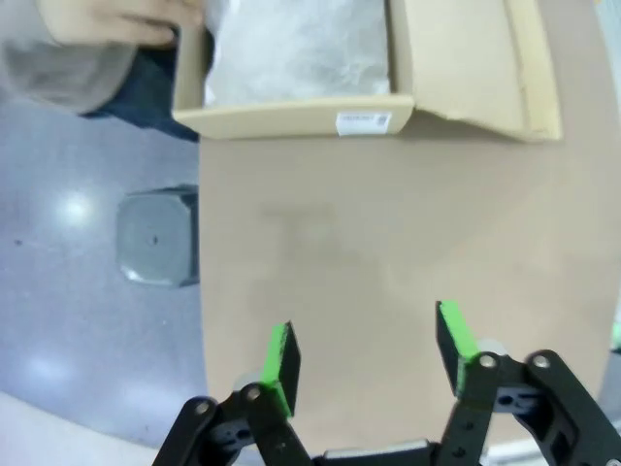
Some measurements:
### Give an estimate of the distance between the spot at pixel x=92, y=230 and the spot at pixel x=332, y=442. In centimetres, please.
143.6

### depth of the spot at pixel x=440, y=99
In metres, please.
0.281

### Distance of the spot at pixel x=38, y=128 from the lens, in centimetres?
135.5

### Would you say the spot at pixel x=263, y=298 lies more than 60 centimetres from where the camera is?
no

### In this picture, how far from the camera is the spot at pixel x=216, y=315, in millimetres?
424

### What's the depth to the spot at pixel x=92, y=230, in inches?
54.6

